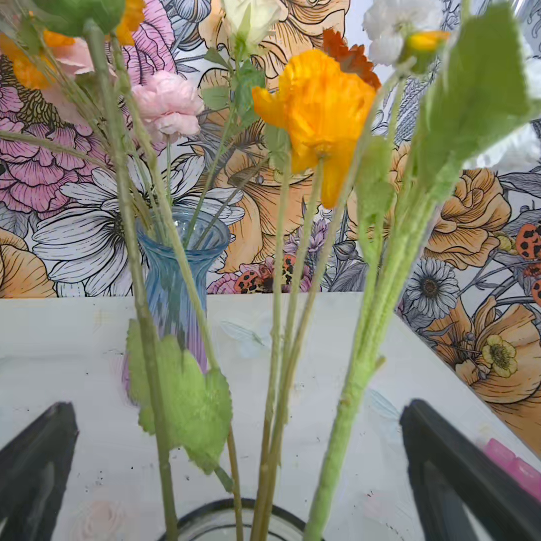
- In photo terms, if a rope tied to the blue vase at 167,295 is pulled leftwards, does the blue vase at 167,295 move toward the centre or away from the centre? Format: JSON
- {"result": "away from the centre"}
- Does the blue vase at 167,295 come after or before the image centre in a right-to-left scan? Format: JSON
- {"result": "after"}
- If a waterline drawn on the image rose steadily from its bottom edge, which of the smooth stem at 94,35 or the blue vase at 167,295 would it reach first? Format: JSON
- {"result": "the blue vase"}
- Does the smooth stem at 94,35 fail to be nearer the camera than the blue vase at 167,295? Format: JSON
- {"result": "no"}
